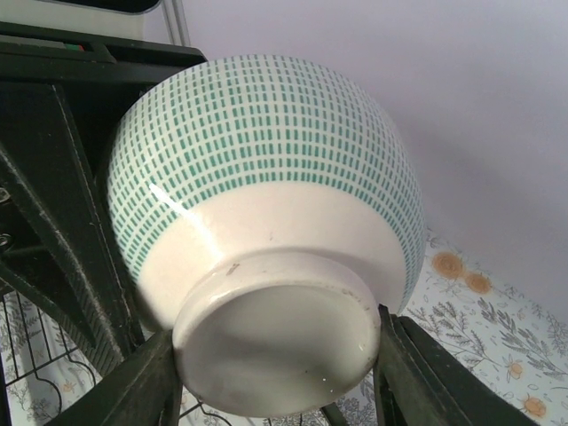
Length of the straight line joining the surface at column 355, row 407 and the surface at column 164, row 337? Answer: 37.8cm
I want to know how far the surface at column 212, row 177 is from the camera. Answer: 8.2cm
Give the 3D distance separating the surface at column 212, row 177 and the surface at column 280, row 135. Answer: 1.8cm
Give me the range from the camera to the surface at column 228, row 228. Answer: 8.1cm
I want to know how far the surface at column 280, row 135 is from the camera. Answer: 8.5cm
